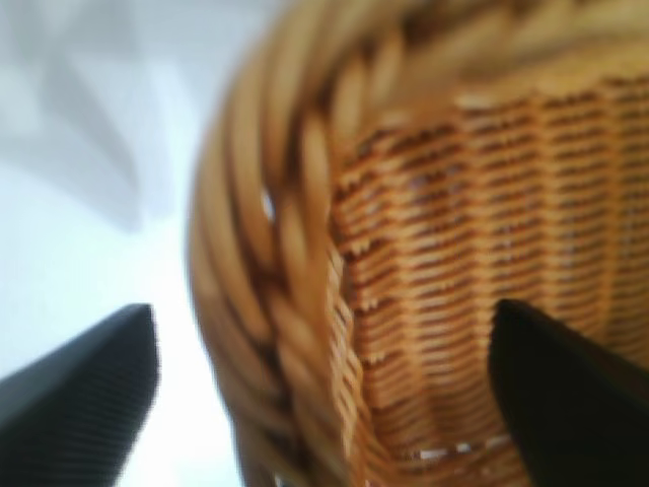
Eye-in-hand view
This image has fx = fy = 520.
[request] Which lies at a shorter distance from the camera: the spot at pixel 41,101 or the spot at pixel 582,328?
[reply] The spot at pixel 41,101 is closer to the camera.
[request] what's the real distance the spot at pixel 397,331 to the spot at pixel 350,345
Give it in cm.
[reply] ~1.5 cm
[request] Estimate the camera's range to the spot at pixel 487,159. Give it in cm.
[reply] Looks like 14.7 cm.
[request] How far away does the spot at pixel 558,259 sit from the point where this was shot, in cm?
[reply] Looks like 16.6 cm.
